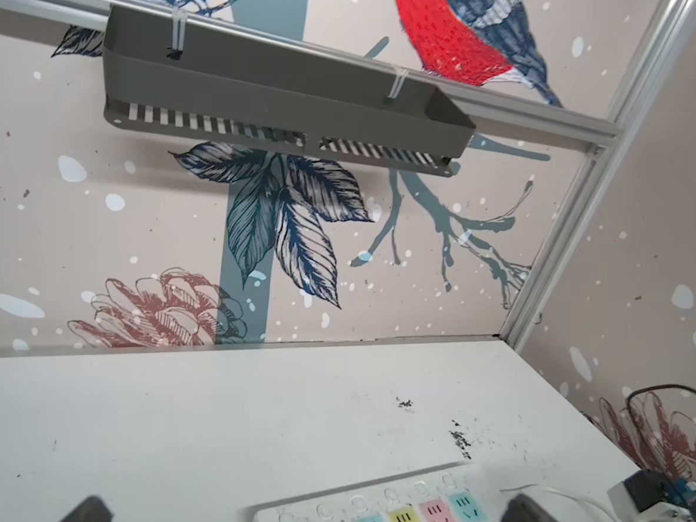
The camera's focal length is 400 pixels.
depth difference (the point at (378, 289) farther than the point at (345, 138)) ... 32.8 cm
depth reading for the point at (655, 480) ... 37.2 cm
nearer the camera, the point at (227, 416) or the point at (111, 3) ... the point at (111, 3)
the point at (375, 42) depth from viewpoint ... 57.4 cm
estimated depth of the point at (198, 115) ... 37.5 cm
